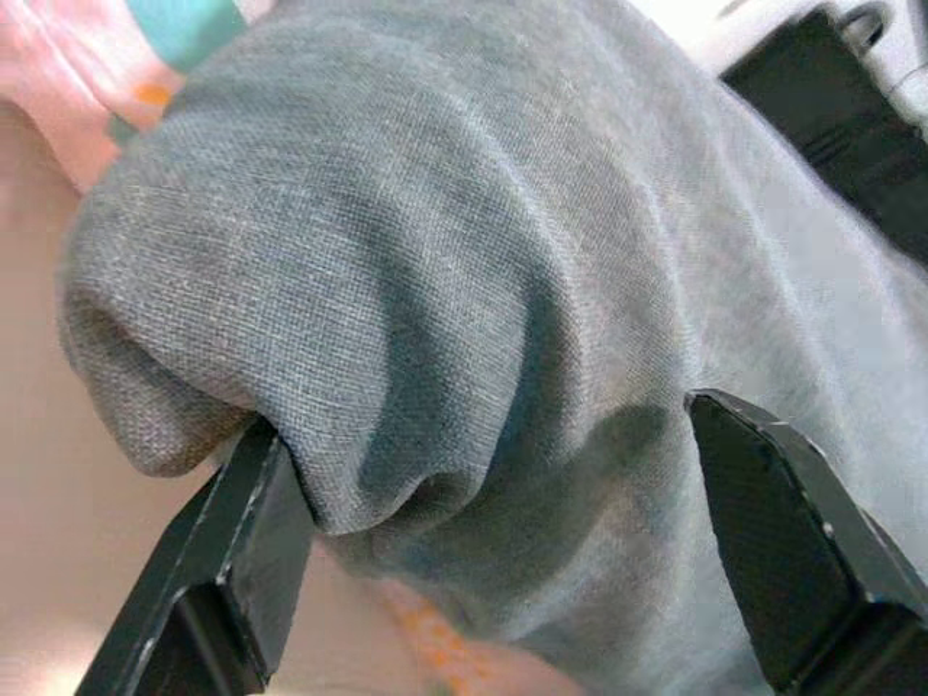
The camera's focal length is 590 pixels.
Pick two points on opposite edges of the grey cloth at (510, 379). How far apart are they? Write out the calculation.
True size ≈ 14.8 cm
Opposite edges: (410, 583), (675, 48)
Size in pixels = √((675 − 410)² + (583 − 48)²) = 597 px
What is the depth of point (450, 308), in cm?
9.3
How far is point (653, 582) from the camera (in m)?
0.12
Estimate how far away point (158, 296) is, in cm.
8.2
